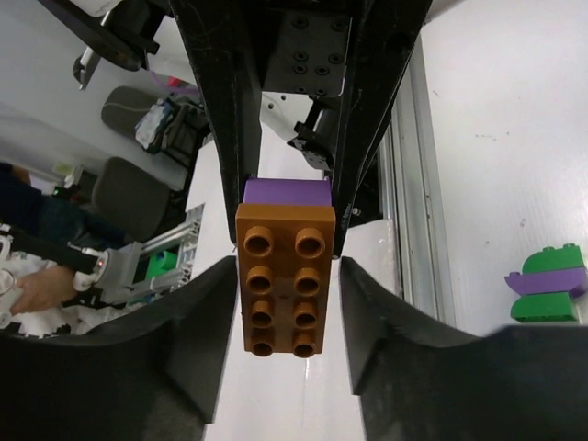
forward distance from the gripper tips along the tool axis to the purple brick at (272, 192): 0.9 centimetres.
fingertip distance (the green brick at (552, 259)): 29.1 centimetres.
side shift to align with the purple brick at (272, 192): 0.5 centimetres to the left.
